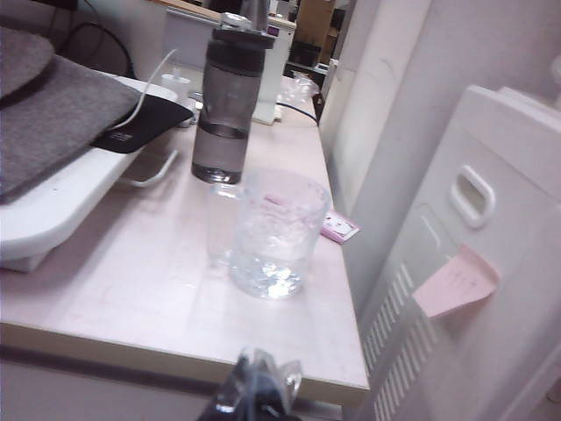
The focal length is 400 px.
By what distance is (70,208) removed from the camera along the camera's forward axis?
0.312 metres

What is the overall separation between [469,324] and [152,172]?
1.321 feet

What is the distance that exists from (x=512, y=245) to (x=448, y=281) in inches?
3.00

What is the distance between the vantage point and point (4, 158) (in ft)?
1.068

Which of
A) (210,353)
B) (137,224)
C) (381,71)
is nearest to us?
(210,353)

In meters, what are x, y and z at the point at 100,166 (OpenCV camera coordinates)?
(-0.178, -0.043, 0.379)

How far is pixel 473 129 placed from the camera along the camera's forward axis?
0.425m

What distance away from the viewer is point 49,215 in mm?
298

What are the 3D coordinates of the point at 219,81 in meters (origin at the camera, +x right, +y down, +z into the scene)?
(-0.080, -0.154, 0.470)

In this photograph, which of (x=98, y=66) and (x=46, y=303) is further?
(x=98, y=66)

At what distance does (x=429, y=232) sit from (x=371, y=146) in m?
0.150

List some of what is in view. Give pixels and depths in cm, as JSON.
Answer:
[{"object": "mug", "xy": [273, 231], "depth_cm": 33.3}]

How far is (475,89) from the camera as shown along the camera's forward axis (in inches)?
17.43

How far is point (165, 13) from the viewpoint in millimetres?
717

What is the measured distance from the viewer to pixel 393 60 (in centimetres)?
55.4

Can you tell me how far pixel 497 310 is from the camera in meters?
0.332

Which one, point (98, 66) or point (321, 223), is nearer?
point (321, 223)

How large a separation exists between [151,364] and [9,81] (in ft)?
1.128
